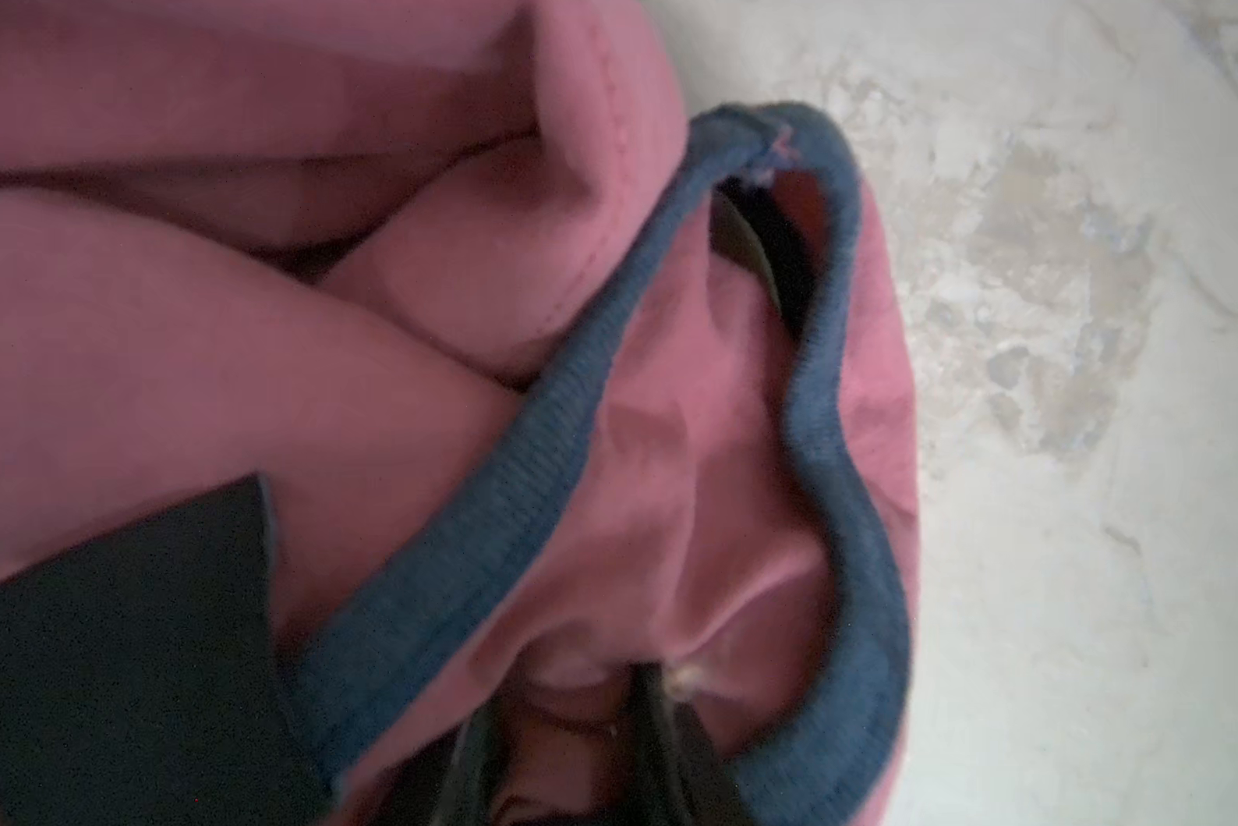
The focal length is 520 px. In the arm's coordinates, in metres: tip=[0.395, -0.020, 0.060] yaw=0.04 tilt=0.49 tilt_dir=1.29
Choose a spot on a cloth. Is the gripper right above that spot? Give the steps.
Cloth: pixel (213, 101)
Spot straight below the gripper: (558, 684)
Error right in the image ~ -0.050 m
Error up in the image ~ 0.089 m
Image right, in the arm's axes = (cos(yaw), sin(yaw)) = (cos(0.04), sin(0.04)) = (0.999, 0.040)
Image up, in the arm's axes = (-sin(yaw), cos(yaw)) = (-0.040, 0.999)
Move = error right * image right + error up * image up = -0.050 * (0.999, 0.040) + 0.089 * (-0.040, 0.999) = (-0.054, 0.087) m
New position = tip + move = (0.395, -0.020) + (-0.054, 0.087) = (0.341, 0.067) m
Length of the move = sqrt((-0.054)**2 + 0.087**2) = 0.102 m
Lined up (within 0.02 m)? 0.102 >= 0.02, so no
